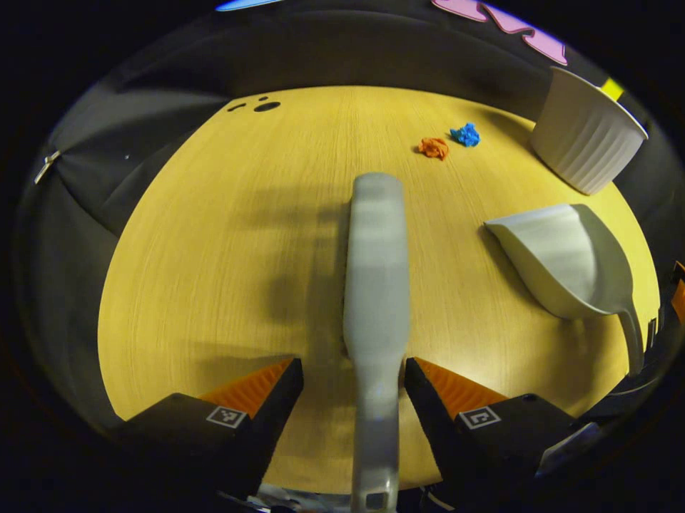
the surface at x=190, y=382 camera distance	0.13 metres.
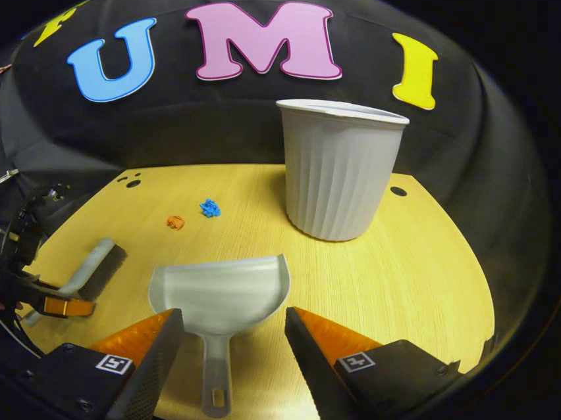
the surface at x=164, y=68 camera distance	0.39 metres.
